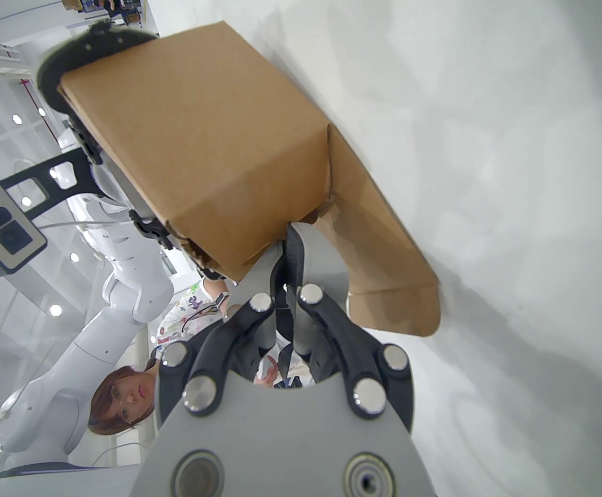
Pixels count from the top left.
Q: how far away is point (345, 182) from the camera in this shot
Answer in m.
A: It's roughly 0.108 meters from the lens.
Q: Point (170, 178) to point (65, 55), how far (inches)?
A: Approximately 3.0 inches.
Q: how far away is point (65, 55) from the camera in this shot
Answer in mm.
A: 84 millimeters or so.
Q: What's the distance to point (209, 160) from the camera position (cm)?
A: I'd say 8.4 centimeters.
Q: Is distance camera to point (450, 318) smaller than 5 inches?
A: Yes
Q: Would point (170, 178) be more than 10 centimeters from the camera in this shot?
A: No
